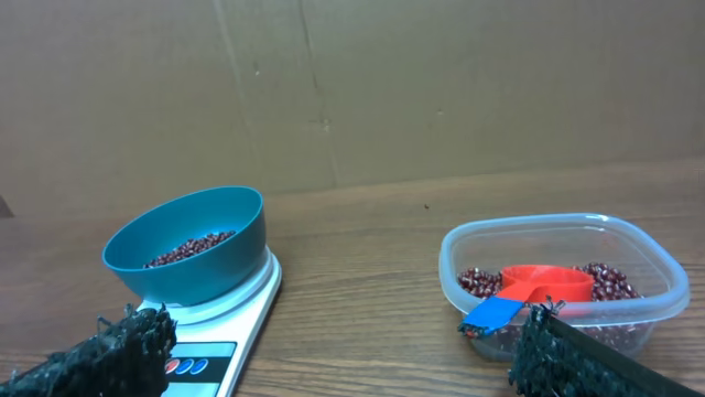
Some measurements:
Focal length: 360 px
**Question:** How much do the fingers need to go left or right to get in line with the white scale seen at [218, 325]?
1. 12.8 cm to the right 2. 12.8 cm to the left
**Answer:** 2.

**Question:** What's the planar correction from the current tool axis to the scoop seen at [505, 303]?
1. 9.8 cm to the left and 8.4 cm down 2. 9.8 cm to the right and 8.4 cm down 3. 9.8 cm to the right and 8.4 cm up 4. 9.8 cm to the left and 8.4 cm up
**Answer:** 2.

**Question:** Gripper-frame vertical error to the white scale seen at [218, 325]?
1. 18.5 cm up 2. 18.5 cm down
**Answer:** 2.

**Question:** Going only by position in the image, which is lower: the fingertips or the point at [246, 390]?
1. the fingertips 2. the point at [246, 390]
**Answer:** 2.

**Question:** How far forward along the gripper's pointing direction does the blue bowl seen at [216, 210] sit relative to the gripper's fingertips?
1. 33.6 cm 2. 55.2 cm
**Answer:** 1.

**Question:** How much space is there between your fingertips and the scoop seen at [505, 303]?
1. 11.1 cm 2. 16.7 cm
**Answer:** 2.

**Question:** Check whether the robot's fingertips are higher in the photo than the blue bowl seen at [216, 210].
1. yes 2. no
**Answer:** 2.

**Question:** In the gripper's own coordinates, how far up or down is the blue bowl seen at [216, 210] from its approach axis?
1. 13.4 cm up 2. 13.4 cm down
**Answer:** 2.

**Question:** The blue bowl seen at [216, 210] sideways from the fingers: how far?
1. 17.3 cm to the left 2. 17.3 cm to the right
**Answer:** 1.

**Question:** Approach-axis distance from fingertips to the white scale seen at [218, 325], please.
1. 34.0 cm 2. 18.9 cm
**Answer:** 2.

